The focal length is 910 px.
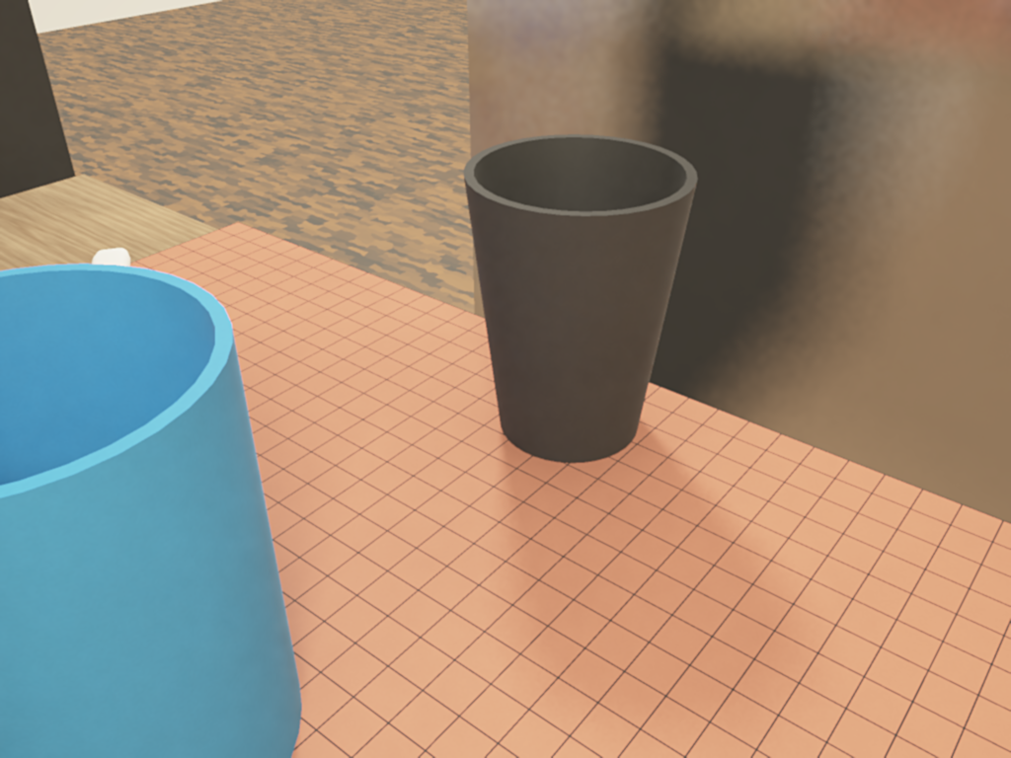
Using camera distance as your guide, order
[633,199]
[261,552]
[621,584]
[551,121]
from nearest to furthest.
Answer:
[261,552], [621,584], [633,199], [551,121]

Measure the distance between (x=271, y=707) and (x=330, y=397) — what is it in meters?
0.152

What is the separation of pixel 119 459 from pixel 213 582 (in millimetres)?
36

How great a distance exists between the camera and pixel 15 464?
0.205 meters

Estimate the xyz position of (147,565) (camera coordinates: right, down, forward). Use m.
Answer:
(-0.058, 0.030, 0.147)

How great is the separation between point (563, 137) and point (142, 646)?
8.02 inches

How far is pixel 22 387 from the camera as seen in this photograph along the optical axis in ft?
0.650

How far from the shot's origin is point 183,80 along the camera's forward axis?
3.562m

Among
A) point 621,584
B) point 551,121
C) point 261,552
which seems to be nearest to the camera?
point 261,552

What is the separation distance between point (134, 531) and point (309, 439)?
0.543 ft

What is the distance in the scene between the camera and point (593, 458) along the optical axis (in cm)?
29.7

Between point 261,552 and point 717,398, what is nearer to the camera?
point 261,552

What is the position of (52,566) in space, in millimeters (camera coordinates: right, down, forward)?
(-68, 28, 136)

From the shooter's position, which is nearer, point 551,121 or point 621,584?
point 621,584

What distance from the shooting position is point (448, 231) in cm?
232.1

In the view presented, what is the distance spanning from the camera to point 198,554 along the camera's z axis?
0.156 meters

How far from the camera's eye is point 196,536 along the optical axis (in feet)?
0.507

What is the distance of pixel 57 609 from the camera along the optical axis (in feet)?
0.459

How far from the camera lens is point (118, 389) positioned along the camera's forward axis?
0.668 feet

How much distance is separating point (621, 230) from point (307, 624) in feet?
0.438

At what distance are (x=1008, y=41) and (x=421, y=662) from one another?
1.613 feet

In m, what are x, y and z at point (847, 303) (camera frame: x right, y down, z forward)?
(0.241, -0.053, 0.641)
